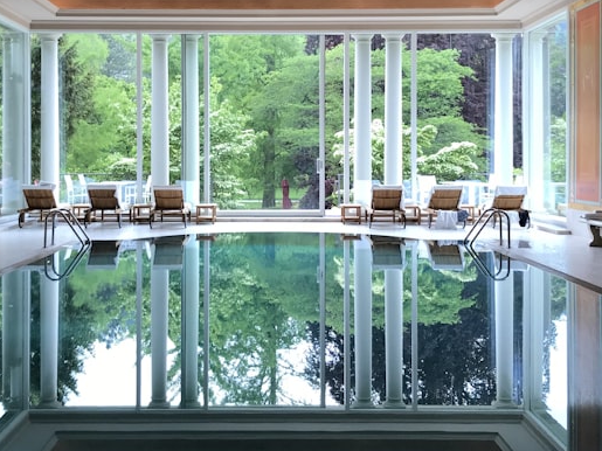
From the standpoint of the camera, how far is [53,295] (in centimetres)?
867

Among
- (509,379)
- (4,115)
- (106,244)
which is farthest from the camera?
(4,115)

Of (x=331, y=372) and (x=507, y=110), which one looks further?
(x=507, y=110)

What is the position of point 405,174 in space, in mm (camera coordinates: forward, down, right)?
(20735, -1193, 2419)

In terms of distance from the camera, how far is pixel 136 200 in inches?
781

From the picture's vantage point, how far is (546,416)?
4.74 m

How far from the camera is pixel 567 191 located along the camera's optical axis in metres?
16.0

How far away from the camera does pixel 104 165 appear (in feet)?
66.4

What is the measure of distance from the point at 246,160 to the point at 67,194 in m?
4.18

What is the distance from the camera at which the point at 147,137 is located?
20.3 metres

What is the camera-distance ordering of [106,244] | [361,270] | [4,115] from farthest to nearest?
[4,115], [106,244], [361,270]

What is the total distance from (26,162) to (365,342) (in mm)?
13682

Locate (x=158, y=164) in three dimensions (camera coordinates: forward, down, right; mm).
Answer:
(19088, -1329, -3082)

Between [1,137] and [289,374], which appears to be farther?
[1,137]

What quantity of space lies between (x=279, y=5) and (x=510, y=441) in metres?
15.1

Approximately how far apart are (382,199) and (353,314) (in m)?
10.3

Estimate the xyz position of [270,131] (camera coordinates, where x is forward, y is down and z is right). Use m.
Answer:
(21.03, -2.24, -0.72)

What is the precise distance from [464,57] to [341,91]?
2928 millimetres

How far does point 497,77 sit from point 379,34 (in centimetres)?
272

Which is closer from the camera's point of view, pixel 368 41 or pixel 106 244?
pixel 106 244

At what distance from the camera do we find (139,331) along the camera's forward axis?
701cm

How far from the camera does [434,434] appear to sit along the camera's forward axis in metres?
4.39

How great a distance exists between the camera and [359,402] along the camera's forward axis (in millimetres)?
4983
